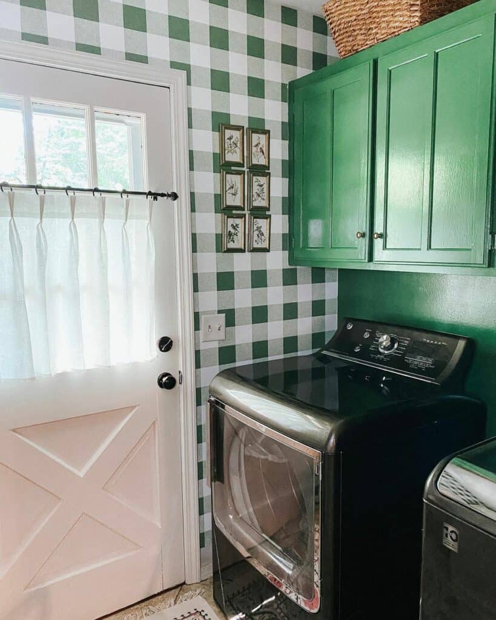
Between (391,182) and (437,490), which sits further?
(391,182)

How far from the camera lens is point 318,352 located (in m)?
2.22

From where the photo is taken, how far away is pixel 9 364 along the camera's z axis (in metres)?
1.66

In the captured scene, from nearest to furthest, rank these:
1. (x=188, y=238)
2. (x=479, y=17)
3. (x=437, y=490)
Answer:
(x=437, y=490), (x=479, y=17), (x=188, y=238)

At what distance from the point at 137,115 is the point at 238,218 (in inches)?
22.9

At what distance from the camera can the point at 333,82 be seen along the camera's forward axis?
1912 millimetres

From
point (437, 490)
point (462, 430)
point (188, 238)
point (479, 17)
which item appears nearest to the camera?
point (437, 490)

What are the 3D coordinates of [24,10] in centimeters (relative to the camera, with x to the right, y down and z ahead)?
(-75, -101, 161)

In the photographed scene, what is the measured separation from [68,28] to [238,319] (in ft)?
4.22

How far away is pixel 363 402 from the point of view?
4.93 ft

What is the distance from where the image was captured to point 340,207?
1.94m

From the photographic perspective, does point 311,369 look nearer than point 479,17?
No

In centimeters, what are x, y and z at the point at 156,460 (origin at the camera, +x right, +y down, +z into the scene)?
(-39, 64, 203)

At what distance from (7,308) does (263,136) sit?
1270 millimetres

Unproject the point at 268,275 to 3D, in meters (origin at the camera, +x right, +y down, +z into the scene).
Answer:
(0.10, -0.16, 2.23)

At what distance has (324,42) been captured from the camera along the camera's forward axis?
224 cm

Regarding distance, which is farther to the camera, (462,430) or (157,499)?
(157,499)

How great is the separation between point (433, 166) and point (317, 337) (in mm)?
1087

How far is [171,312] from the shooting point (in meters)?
1.99

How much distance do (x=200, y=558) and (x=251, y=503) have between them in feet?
2.09

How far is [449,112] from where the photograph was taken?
1.49m

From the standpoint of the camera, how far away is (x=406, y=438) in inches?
59.2

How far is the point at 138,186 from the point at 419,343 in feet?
4.12
